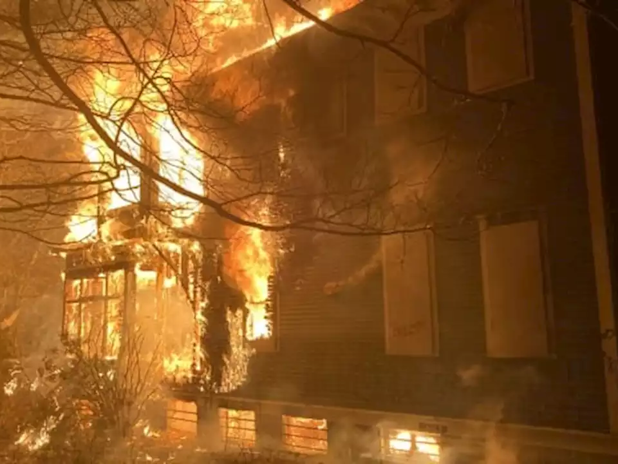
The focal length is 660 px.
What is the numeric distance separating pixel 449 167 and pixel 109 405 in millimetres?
6510

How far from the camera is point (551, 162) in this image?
30.1ft

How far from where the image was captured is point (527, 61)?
953 cm

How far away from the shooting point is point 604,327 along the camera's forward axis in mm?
8301

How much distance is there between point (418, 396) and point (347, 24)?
20.9ft

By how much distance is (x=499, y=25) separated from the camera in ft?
32.6

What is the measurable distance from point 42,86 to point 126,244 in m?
6.26

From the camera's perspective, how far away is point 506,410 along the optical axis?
29.9 feet

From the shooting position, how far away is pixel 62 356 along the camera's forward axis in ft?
42.8

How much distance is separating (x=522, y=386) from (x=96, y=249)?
1035cm

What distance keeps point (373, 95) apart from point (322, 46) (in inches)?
58.4

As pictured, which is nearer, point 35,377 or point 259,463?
point 259,463

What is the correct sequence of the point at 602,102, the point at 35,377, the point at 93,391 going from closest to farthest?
1. the point at 602,102
2. the point at 93,391
3. the point at 35,377

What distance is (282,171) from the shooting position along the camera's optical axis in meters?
12.3

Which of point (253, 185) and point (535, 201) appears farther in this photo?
point (253, 185)

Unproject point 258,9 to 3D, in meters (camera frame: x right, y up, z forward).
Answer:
(-1.07, 4.70, 14.05)

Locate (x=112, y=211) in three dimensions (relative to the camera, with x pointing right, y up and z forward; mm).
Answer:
(-4739, 504, 15767)

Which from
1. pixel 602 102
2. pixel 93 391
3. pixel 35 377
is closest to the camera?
pixel 602 102

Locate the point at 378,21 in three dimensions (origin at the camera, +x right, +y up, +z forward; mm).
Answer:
(1175, 3556, 11345)

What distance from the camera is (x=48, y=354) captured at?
12586 mm

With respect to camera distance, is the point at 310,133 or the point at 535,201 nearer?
the point at 535,201

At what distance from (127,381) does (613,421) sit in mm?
7058

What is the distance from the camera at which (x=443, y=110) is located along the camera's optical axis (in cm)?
1045
